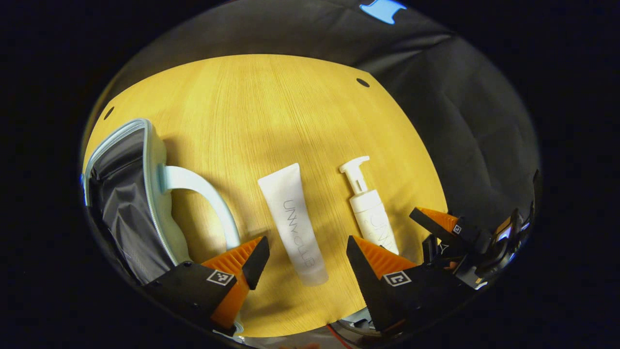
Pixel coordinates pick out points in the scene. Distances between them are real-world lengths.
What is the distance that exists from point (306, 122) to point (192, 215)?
0.219m

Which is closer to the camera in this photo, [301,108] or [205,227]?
[205,227]

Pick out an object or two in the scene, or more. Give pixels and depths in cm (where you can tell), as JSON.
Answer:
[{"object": "white tube", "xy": [294, 224]}, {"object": "table", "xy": [271, 111], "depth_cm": 21.3}]

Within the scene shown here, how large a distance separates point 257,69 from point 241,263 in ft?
1.220

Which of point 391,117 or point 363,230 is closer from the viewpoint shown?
point 363,230

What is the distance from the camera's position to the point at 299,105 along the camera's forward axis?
238 mm

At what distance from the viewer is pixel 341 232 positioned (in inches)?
7.63

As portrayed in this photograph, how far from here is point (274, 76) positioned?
24.6 centimetres

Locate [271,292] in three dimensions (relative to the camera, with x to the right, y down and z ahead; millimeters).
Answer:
(-46, 156, 135)

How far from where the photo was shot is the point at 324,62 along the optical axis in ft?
1.158

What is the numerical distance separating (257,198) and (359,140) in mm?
204

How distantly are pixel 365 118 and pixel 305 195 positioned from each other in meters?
0.235

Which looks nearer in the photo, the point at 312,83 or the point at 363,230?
the point at 363,230

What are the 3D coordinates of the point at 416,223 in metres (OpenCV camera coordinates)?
(0.225, 0.109, 0.256)

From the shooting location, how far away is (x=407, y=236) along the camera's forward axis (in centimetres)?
23.6

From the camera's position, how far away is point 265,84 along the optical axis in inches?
9.00

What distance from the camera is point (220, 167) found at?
162mm

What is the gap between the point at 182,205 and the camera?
13.1cm
